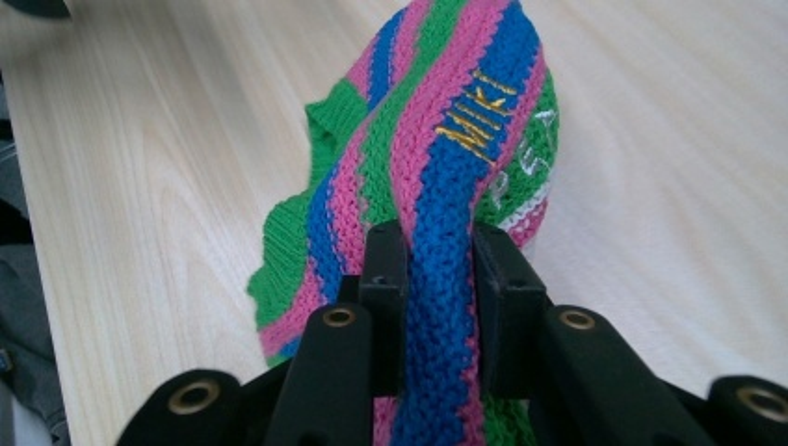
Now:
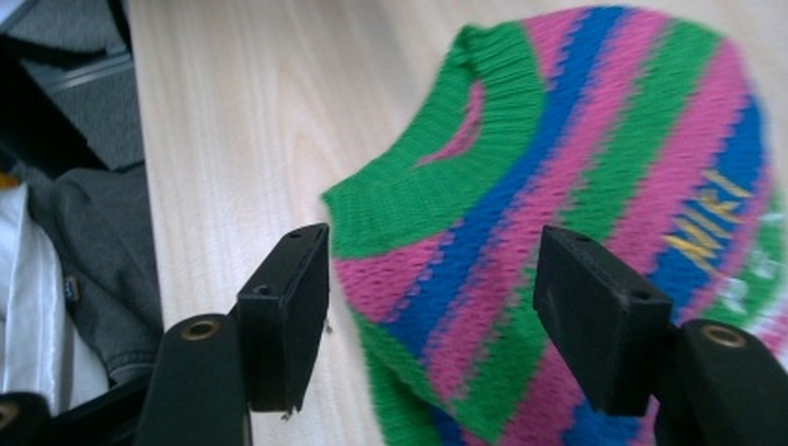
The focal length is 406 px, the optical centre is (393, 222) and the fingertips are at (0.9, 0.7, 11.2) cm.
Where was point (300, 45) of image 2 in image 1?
[160, 106]
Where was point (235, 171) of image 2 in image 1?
[111, 231]
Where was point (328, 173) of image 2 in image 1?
[190, 217]
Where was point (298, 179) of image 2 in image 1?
[165, 226]
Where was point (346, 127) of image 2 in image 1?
[203, 174]
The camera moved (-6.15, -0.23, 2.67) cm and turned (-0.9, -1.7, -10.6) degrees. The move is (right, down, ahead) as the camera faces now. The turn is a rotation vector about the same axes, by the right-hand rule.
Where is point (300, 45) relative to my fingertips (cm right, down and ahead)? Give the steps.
In image 1: (160, 106)
Lens distortion: small
With the camera's turn undone = (160, 106) rotated by (0.9, 1.7, 10.6) degrees = (200, 62)
Shift in x = 200 − 300 = -100 px
Pixels from centre = 200 − 393 = -193 px
Depth = (focal length × move right − pixels from centre × move ahead) / shift = (406 × (-6.15) − (-193) × 2.67) / (-100) = (-2496.9 − (-515.31)) / (-100) = -1981.59 / (-100) = 19.8 cm
Right of the camera = (x − centre x) × depth / focal length = (300 − 393) × 19.8 / 406 = -4.5 cm
Down from the camera = (y − centre y) × depth / focal length = (45 − 222) × 19.8 / 406 = -8.6 cm
Offset = (right, down, depth) − fingertips = (-4.5, -8.6, 19.8) − (0.9, 0.7, 11.2) = (-5.4, -9.3, 8.6) cm
Between the fingers? no
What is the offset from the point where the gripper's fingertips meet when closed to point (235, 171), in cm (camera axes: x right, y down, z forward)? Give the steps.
In image 1: (111, 231)
Lens distortion: small
With the camera's turn undone = (111, 231) rotated by (0.9, 1.7, 10.6) degrees = (132, 175)
Shift in x = 132 − 235 = -103 px
Pixels from centre = 132 − 393 = -261 px
Depth = (focal length × move right − pixels from centre × move ahead) / shift = (406 × (-6.15) − (-261) × 2.67) / (-103) = (-2496.9 − (-696.87)) / (-103) = -1800.03 / (-103) = 17.5 cm
Right of the camera = (x − centre x) × depth / focal length = (235 − 393) × 17.5 / 406 = -6.8 cm
Down from the camera = (y − centre y) × depth / focal length = (171 − 222) × 17.5 / 406 = -2.2 cm
Offset = (right, down, depth) − fingertips = (-6.8, -2.2, 17.5) − (0.9, 0.7, 11.2) = (-7.7, -2.9, 6.3) cm
Between the fingers? no
